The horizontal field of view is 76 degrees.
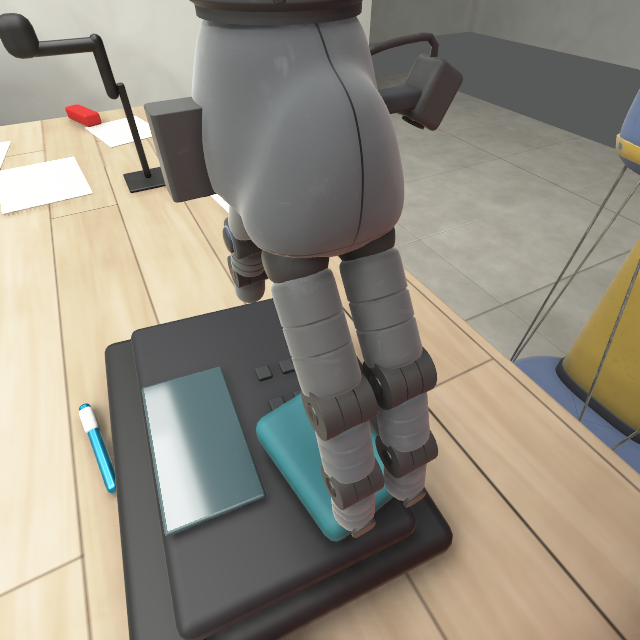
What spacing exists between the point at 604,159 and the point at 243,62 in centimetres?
370.2

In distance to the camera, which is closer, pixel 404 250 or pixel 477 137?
pixel 404 250

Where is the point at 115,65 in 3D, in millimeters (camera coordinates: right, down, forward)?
(-1411, -1756, 2811)

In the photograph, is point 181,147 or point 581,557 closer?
point 181,147

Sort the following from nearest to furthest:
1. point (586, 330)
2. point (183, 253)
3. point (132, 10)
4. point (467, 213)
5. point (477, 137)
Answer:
1. point (183, 253)
2. point (586, 330)
3. point (467, 213)
4. point (132, 10)
5. point (477, 137)

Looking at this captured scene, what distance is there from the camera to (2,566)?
1.333 feet

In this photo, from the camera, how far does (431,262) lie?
206.0 centimetres

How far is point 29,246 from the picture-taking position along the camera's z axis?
0.82m

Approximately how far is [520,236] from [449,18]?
19.795 ft

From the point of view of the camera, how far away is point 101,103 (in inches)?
114.39

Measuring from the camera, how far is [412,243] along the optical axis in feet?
7.17

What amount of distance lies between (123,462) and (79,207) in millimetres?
734

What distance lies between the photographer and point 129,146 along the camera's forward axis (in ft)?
3.93

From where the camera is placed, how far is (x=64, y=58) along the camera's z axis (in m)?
2.67

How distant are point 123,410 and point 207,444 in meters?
0.14

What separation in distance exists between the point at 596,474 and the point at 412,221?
2033mm

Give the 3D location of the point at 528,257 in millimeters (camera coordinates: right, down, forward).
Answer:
(1068, -320, 2088)

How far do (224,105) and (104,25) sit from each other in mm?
3425

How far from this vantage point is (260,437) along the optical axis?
38.6 cm

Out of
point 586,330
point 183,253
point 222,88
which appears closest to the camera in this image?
point 222,88

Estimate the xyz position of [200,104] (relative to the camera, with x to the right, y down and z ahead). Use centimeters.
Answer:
(-4.0, -7.2, 13.5)

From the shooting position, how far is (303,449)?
1.205ft

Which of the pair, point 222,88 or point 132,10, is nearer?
point 222,88
